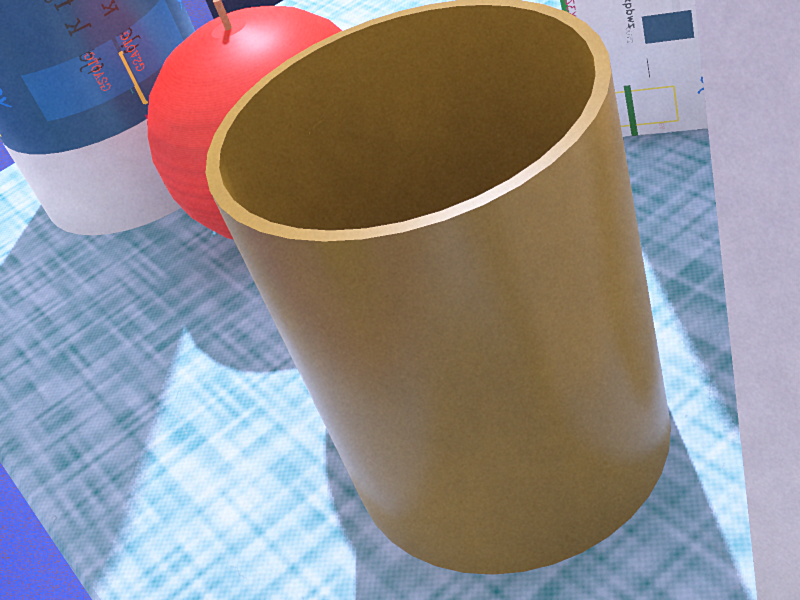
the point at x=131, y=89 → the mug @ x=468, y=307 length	23.2cm.
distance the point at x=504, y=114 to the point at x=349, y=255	8.6cm.
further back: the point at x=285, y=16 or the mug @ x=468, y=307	The point at x=285, y=16.
